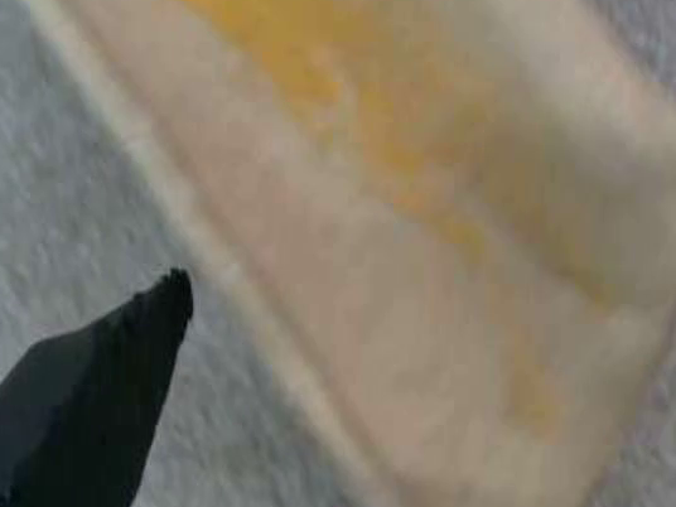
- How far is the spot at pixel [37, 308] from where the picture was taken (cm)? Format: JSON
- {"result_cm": 20.4}
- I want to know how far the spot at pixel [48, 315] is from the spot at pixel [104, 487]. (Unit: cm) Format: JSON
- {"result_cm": 12.4}
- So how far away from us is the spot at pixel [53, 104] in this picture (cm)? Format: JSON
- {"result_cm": 21.2}
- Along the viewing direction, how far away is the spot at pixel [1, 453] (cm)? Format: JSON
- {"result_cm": 7.7}
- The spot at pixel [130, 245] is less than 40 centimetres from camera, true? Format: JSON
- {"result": true}
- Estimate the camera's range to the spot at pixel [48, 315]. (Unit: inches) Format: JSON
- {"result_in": 8.0}
